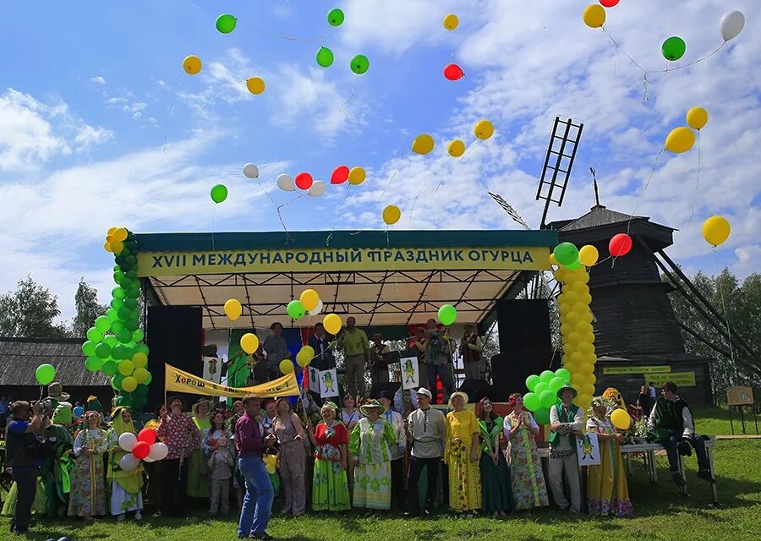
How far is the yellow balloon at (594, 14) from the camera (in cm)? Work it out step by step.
Edge pixels: (594, 3), (594, 28)
Physical size ≈ 27.0 cm
Size in the image = 28 - 3 = 25 px
Focal length ≈ 630 px
Distance = focal length · physical size / size in the image = 630 · 27.0 / 25 = 680.4 cm
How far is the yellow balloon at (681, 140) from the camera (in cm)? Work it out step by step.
Edge pixels: (664, 140), (695, 140)
Physical size ≈ 32.7 cm
Size in the image = 695 - 664 = 31 px
Distance = focal length · physical size / size in the image = 630 · 32.7 / 31 = 664.5 cm
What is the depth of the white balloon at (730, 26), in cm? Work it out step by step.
Edge pixels: (731, 11), (731, 39)
Physical size ≈ 27.2 cm
Size in the image = 39 - 11 = 28 px
Distance = focal length · physical size / size in the image = 630 · 27.2 / 28 = 612.0 cm
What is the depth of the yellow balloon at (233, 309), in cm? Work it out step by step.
Edge pixels: (233, 298), (233, 321)
Physical size ≈ 34.0 cm
Size in the image = 321 - 298 = 23 px
Distance = focal length · physical size / size in the image = 630 · 34.0 / 23 = 931.3 cm
